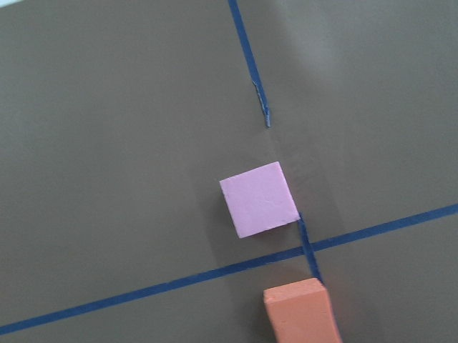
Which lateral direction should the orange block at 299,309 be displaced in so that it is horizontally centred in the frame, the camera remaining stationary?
left

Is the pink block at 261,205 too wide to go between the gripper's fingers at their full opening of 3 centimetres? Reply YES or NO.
YES

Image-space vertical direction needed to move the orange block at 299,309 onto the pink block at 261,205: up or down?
up

